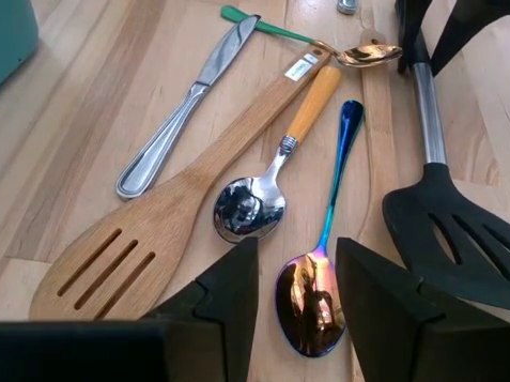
**Question:** Drag the wooden slotted spatula at (107, 278) horizontally toward the nearest side edge of the frame. Which of its sides is at the front, right or left?
**Answer:** Left.

**Question:** If the camera pans steadily, which direction, right or left, makes the wooden slotted spatula at (107, 278) drop out of view soonest?
**Answer:** Right.

**Question:** If a curtain were drawn across the photo starting from the right edge, would the silver knife at (142, 170) be hidden before the centre is?
**Answer:** No.

**Question:** If a conveyor moved the silver knife at (142, 170) sideways until it reached the gripper, would it carry the silver knife at (142, 170) right or left in the camera image?
**Answer:** Right.

**Question:** If a lamp at the camera lit two equally pale objects, which would get more light, the orange handle at (325, 81) or the spoon at (306, 293)?
**Answer:** The spoon.

